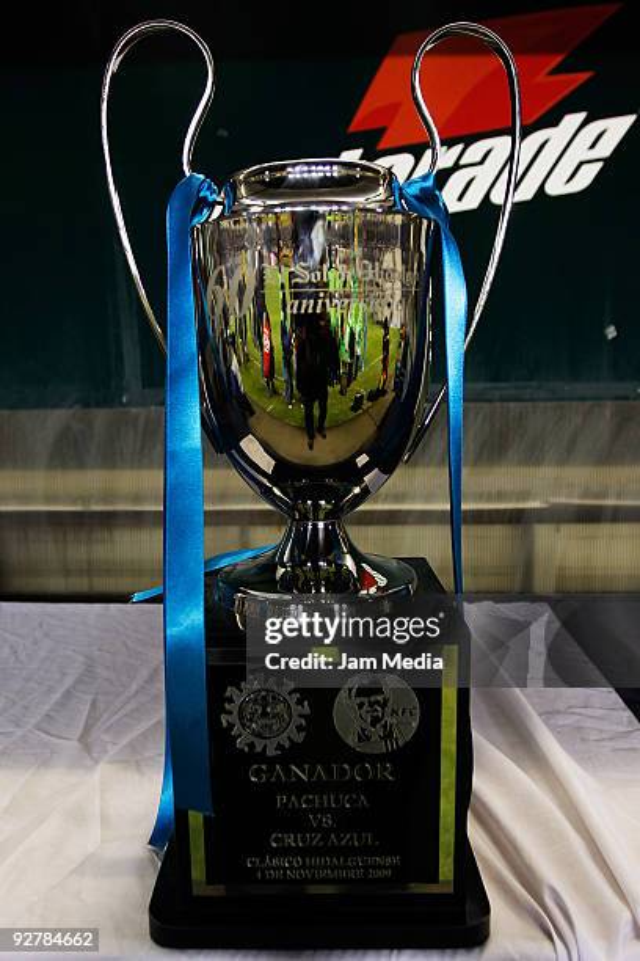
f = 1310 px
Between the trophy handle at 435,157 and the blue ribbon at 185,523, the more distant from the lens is the trophy handle.
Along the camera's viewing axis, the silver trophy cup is 91.6 cm out.
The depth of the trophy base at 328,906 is 84.4 cm.
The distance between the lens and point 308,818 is 84.0 cm.
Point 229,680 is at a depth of 83.9 cm.
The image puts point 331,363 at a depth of 92.6 cm.
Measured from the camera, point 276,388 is 94.0 cm away.
